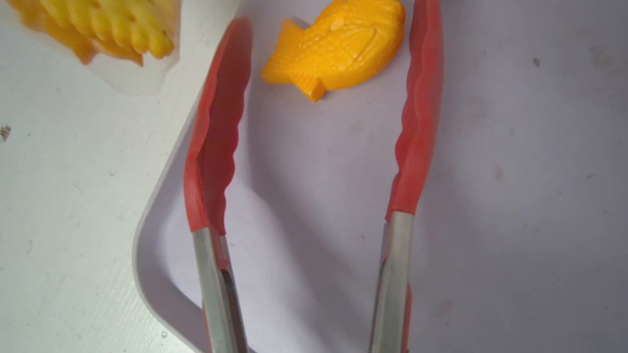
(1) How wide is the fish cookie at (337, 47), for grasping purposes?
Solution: A gripper closing on the fish cookie at (337, 47) needs an opening of about 3.4 cm.
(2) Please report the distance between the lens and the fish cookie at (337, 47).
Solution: In this image, the depth of the fish cookie at (337, 47) is roughly 11.9 cm.
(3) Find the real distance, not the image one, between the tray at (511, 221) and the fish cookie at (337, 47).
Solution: The segment joining the tray at (511, 221) and the fish cookie at (337, 47) has a length of 10.1 cm.
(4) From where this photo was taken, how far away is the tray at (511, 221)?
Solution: The distance between the lens and the tray at (511, 221) is 11.4 cm.
